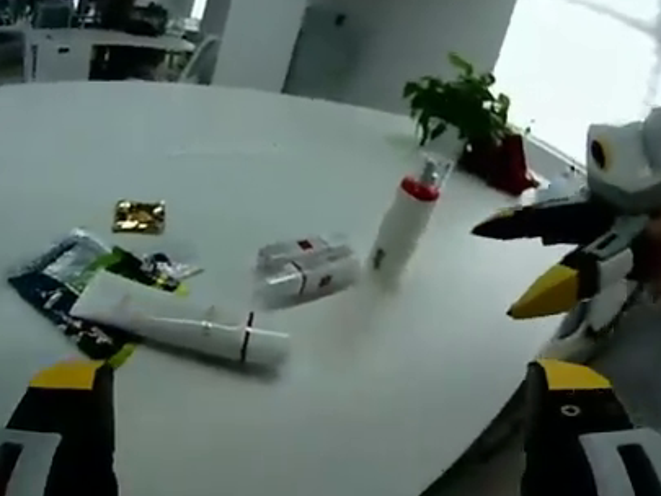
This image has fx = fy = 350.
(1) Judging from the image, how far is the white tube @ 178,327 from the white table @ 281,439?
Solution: 4.6 inches
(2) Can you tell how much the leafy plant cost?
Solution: No, I can't tell the plant's price from a photo.
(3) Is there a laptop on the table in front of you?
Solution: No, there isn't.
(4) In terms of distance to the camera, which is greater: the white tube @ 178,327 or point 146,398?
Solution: The white tube @ 178,327
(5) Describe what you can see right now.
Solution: I see a rounded white table holding white tubes and bottles, a small gold packet, some dark and green packaging and a leafy plant, with black, yellow and white gripper parts around the edges.
